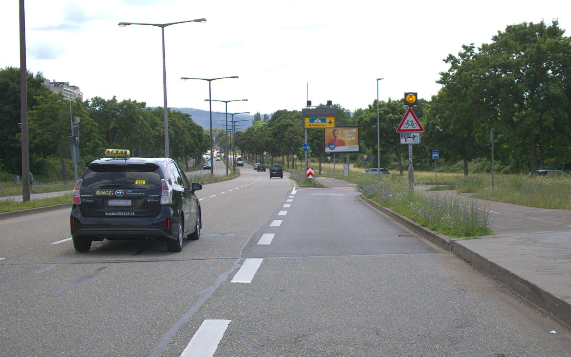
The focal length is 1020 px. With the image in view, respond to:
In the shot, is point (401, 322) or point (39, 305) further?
point (39, 305)

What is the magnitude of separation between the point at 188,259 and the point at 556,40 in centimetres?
6435

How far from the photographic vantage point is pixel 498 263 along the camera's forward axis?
13.6 meters

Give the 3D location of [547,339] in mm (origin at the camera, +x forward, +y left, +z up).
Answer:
(8842, -2287, -1420)

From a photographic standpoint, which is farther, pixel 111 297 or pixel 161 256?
pixel 161 256

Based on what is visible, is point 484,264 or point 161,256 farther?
point 161,256

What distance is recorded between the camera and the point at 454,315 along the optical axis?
10.0 m

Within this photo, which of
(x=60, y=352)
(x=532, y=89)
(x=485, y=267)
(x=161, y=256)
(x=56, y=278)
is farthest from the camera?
(x=532, y=89)

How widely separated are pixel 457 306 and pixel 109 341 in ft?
13.2

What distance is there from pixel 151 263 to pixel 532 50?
6535 centimetres

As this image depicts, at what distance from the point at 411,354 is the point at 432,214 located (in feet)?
47.4

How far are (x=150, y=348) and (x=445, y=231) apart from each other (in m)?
12.4

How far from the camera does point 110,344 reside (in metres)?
8.24

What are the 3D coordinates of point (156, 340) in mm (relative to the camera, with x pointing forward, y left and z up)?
(8494, 1062, -1369)

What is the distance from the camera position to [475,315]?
10.1m

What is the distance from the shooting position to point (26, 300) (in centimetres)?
1070

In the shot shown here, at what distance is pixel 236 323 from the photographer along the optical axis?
373 inches

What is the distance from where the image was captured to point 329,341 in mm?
8669

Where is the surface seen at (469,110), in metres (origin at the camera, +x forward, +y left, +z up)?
(75.86, -13.80, 4.76)

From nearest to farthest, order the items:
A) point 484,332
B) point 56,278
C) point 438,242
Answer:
point 484,332, point 56,278, point 438,242

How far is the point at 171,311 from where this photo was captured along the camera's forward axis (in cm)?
1010

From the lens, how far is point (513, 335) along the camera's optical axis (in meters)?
8.97

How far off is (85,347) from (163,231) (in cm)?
717
